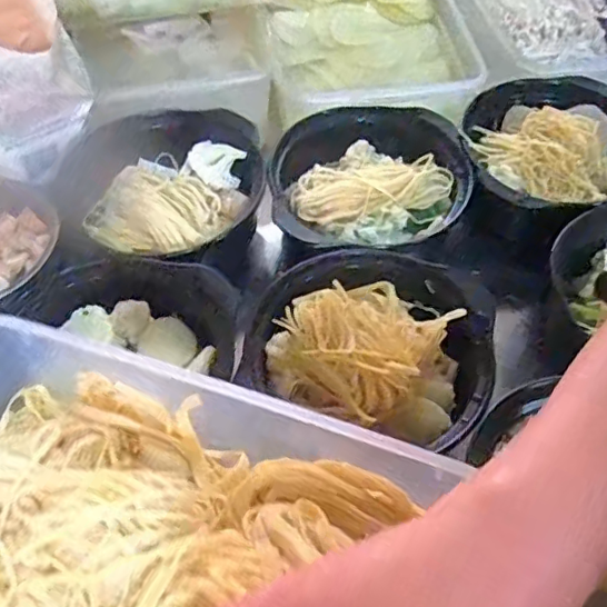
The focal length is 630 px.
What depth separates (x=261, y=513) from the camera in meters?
0.291

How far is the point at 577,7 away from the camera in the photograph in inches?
32.04

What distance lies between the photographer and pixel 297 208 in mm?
564

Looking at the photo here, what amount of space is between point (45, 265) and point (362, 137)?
1.049 feet

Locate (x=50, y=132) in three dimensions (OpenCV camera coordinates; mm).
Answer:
(-212, -143, 531)

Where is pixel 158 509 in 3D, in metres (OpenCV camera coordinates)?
(-0.067, 0.096, 0.295)

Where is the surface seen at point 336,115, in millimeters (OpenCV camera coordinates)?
(32, -186, 627)

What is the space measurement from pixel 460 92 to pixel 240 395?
1.455ft

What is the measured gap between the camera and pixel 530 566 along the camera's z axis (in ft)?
0.671

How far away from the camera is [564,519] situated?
20.9 centimetres

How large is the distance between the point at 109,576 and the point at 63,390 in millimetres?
141

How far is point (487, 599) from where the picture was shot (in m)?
0.201

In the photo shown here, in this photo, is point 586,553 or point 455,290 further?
point 455,290

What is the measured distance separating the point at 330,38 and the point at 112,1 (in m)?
0.249

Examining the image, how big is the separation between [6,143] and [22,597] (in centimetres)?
38.3

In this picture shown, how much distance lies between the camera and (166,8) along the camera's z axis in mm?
635

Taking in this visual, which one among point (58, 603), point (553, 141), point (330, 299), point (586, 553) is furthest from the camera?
point (553, 141)

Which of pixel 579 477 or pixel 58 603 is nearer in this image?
pixel 579 477

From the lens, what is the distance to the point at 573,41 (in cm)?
79.8

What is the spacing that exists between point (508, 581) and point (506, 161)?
465 millimetres

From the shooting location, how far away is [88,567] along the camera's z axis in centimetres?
27.3

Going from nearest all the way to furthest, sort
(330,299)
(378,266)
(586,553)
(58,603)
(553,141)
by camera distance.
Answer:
1. (586,553)
2. (58,603)
3. (330,299)
4. (378,266)
5. (553,141)

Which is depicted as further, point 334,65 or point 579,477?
point 334,65
